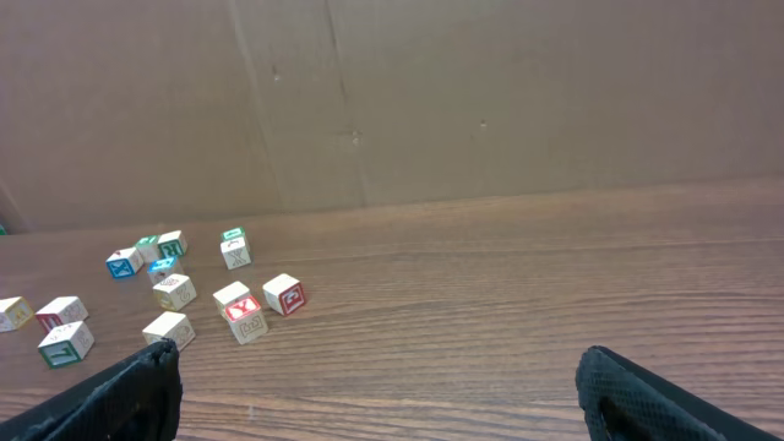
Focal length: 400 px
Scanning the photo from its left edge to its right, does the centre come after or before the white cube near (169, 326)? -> After.
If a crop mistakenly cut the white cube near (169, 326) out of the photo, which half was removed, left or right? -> Left.
